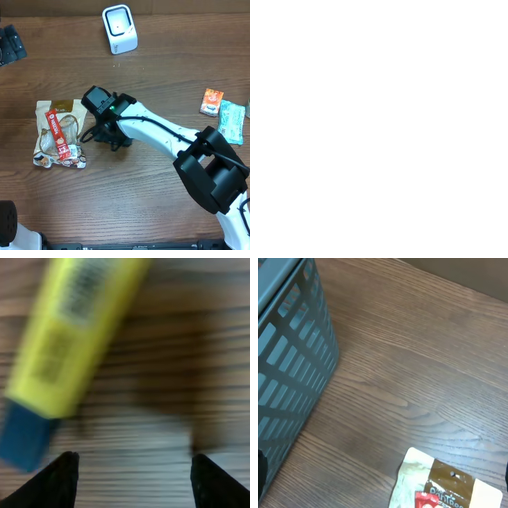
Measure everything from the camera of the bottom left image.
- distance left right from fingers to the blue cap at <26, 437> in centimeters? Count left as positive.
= 4.6
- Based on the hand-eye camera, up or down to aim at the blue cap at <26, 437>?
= up
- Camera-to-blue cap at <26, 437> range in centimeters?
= 9.4
